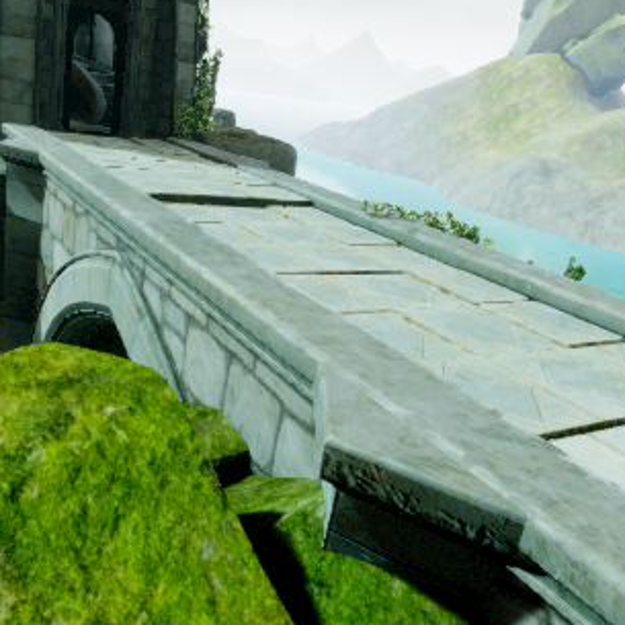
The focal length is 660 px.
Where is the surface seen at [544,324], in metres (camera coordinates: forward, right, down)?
(6.22, 2.03, 0.11)

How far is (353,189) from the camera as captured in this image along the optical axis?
2387 inches

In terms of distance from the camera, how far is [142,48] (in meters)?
13.8

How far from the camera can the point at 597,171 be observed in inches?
1846

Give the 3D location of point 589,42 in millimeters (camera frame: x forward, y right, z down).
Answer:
(64902, 25038, -25023)

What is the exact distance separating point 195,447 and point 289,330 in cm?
130

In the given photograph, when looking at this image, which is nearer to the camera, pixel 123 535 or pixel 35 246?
pixel 123 535

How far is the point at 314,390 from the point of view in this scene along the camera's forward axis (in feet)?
13.1

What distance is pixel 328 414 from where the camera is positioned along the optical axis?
11.2ft

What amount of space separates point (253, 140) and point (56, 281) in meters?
7.07

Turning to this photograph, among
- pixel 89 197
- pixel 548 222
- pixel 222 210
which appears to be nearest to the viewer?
pixel 89 197

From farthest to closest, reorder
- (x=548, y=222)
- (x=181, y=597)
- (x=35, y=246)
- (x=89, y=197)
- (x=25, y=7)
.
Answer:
(x=548, y=222)
(x=25, y=7)
(x=35, y=246)
(x=89, y=197)
(x=181, y=597)

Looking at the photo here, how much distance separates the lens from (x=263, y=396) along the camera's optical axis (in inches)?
190

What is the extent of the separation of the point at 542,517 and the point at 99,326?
762cm

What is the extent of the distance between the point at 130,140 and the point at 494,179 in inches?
1533

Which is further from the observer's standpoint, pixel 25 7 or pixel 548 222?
pixel 548 222

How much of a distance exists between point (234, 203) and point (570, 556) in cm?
725

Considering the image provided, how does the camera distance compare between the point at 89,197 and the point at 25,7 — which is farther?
the point at 25,7

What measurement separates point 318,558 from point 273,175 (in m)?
8.65

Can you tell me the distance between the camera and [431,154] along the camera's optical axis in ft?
204

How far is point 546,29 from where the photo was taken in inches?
2617

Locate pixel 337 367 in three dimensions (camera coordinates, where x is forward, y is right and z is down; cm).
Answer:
(396, 12, 33)

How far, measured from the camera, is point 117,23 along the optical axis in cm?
1358
